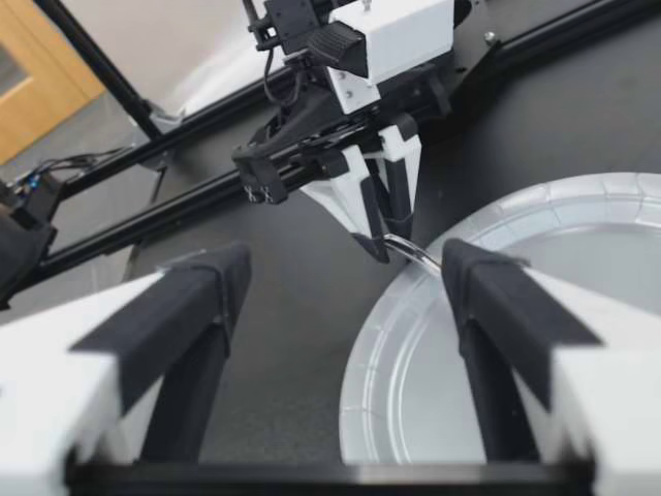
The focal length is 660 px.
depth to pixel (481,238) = 435 millimetres
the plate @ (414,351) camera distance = 405 millimetres
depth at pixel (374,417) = 381 millimetres
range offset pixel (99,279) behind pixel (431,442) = 1664 millimetres
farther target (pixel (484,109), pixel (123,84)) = pixel (123,84)
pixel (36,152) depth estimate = 3442 millimetres
